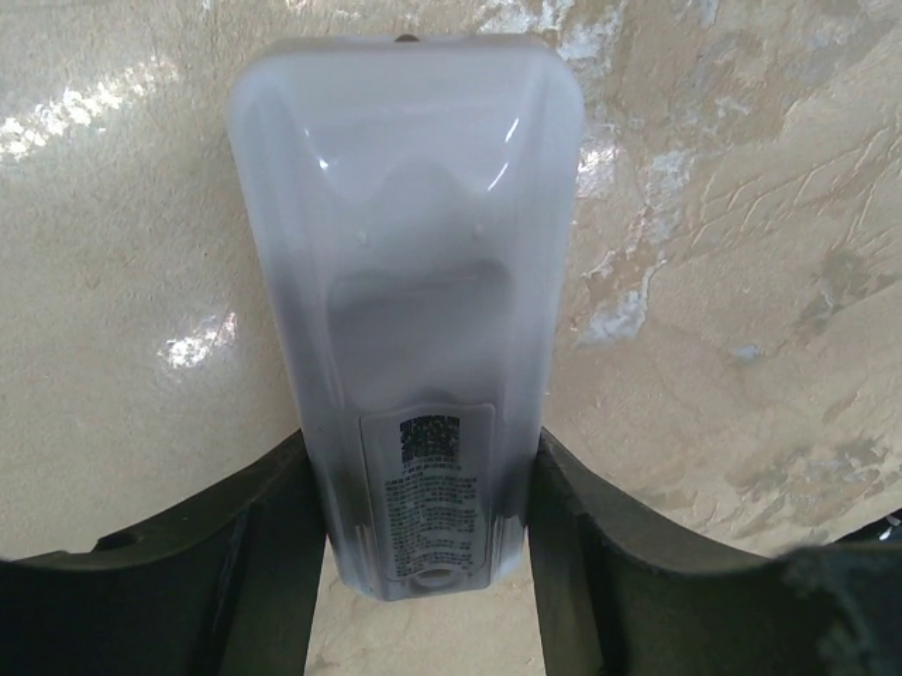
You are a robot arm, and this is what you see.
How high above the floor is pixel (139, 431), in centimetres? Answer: about 0.0 centimetres
